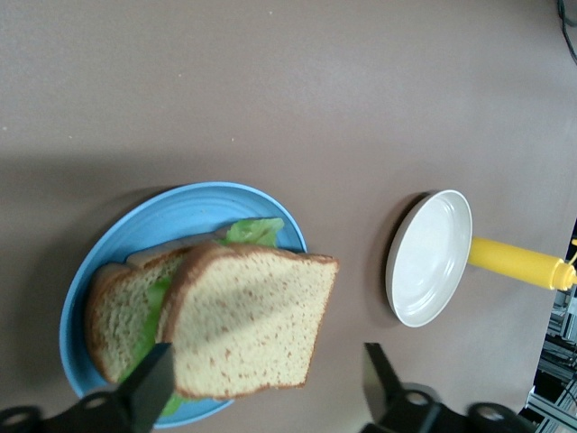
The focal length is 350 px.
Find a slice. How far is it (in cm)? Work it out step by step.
Location: (245, 306)
Edges: (233, 396), (256, 246)
Apparent size = √((256 - 233)² + (396 - 246)²) = 152 px
Actual size ≈ 11.4 cm
Distance = focal length · actual size / apparent size = 350 · 11.4 / 152 = 26.2 cm
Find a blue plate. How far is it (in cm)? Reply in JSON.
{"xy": [196, 207], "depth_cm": 26.2}
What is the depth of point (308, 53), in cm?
30.4
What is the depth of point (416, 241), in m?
0.477
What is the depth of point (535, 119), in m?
0.669
